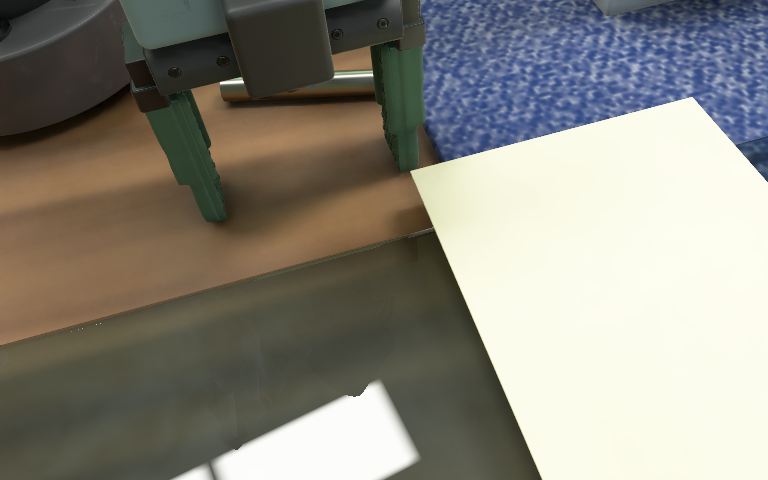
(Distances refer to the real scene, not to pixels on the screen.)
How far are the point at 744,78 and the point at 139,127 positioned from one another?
0.32 m

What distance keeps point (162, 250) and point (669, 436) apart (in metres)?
0.23

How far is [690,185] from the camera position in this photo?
0.943 feet

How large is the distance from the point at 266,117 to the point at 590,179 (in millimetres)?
176

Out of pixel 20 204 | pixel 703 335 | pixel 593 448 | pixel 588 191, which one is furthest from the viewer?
pixel 20 204

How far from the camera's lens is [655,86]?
0.35 meters

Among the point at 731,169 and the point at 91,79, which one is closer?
the point at 731,169

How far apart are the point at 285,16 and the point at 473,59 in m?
0.18

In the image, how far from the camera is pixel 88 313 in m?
0.30

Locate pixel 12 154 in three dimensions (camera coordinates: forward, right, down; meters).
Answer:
(0.367, -0.201, -0.046)

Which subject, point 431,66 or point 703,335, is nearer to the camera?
point 703,335

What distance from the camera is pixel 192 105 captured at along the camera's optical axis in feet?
0.98

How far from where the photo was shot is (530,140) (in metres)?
0.31

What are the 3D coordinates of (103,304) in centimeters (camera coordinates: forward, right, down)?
(30.2, -12.5, 2.9)

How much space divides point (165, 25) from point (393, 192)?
136 millimetres

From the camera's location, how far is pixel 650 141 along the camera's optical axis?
305 millimetres

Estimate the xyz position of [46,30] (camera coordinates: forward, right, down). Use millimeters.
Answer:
(341, -170, -106)

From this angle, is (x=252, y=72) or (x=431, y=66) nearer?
(x=252, y=72)

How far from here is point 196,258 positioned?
0.31 meters

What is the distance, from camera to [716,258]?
26.4cm

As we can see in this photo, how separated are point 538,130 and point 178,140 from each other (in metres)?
0.17

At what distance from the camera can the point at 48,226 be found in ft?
1.09

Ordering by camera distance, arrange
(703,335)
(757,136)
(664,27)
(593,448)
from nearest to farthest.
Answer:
1. (593,448)
2. (703,335)
3. (757,136)
4. (664,27)
